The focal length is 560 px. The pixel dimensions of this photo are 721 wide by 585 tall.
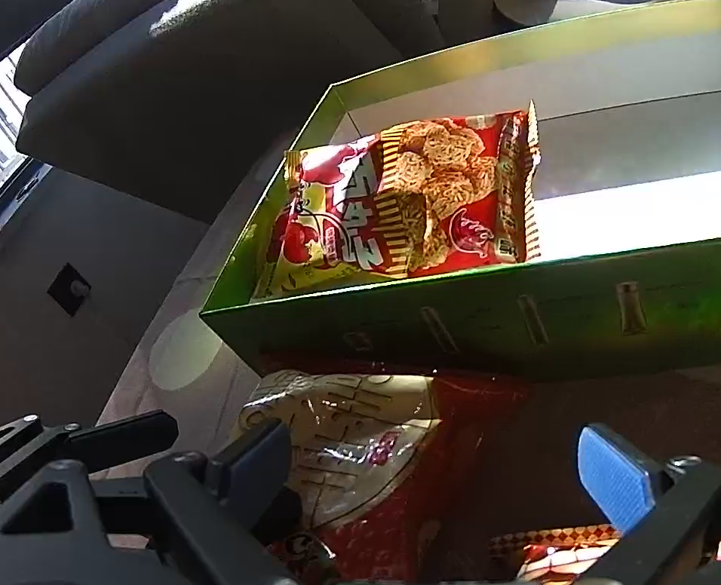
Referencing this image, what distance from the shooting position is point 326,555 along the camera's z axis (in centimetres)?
15.7

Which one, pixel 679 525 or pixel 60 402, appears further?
pixel 60 402

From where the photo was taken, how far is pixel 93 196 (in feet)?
3.75

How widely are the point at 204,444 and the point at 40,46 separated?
0.68m

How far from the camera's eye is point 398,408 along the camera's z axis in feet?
0.60

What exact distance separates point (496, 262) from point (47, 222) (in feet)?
3.64

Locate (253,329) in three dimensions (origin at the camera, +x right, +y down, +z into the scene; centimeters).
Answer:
(-4.8, 1.6, 24.6)

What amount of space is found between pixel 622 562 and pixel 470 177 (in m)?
0.20

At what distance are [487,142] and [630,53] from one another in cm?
13.3

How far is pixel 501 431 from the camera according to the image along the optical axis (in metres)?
0.21

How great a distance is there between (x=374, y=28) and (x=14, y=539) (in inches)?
24.58

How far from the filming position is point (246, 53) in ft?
1.73

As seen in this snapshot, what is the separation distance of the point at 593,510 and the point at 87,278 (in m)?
1.18

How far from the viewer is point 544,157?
1.044 ft

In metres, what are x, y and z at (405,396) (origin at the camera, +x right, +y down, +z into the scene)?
(0.015, 0.035, 0.185)

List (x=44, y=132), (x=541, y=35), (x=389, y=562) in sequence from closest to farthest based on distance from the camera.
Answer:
(x=389, y=562) → (x=541, y=35) → (x=44, y=132)

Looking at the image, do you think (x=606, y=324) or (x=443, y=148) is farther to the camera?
(x=443, y=148)

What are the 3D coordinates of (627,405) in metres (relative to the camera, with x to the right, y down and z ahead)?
(0.101, 0.044, 0.195)

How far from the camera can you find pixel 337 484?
0.557ft

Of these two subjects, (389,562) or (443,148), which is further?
(443,148)

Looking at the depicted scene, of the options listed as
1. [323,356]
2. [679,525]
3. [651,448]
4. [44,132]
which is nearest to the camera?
[679,525]

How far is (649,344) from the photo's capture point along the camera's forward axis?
0.18m

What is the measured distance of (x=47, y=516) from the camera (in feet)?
0.24
